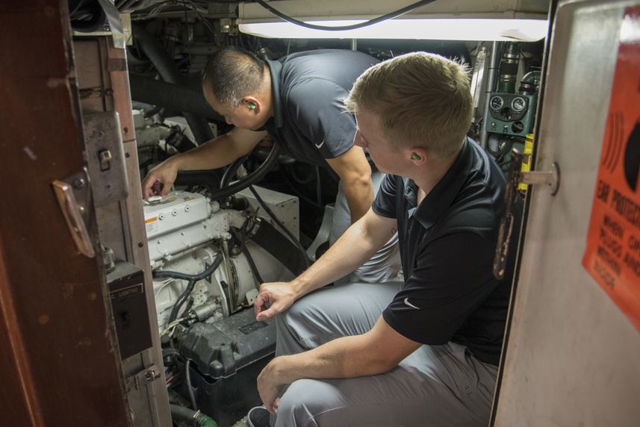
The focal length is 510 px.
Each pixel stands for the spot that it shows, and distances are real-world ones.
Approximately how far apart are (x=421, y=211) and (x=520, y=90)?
1.06 m

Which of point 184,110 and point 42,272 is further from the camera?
point 184,110

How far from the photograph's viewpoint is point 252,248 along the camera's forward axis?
3.02 metres

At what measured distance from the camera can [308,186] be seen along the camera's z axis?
154 inches

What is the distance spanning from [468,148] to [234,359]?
1.46m

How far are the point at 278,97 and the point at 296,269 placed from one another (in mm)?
1063

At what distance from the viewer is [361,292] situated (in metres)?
1.99

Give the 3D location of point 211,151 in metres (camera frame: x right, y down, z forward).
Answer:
(-0.58, -0.33, 2.73)

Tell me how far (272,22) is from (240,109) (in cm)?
55

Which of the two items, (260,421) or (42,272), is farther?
(260,421)

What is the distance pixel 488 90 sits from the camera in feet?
7.52

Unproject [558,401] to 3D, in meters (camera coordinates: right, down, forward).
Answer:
(0.34, 0.27, 0.75)

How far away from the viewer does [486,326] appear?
156cm

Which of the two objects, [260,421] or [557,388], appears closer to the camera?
[557,388]

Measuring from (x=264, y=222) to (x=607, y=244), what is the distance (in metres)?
2.39

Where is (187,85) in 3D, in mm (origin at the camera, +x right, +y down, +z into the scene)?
(-841, -810, 3196)

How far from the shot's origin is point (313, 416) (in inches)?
60.6

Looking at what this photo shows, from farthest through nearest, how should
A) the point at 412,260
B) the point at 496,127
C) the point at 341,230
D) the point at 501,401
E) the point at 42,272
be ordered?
the point at 341,230
the point at 496,127
the point at 412,260
the point at 501,401
the point at 42,272

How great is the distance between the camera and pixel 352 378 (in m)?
1.56

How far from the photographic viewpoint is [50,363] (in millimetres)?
723

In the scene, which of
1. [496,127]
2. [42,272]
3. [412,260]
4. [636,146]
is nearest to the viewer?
[636,146]

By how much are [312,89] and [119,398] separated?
172 centimetres

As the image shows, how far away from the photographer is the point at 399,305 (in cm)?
143
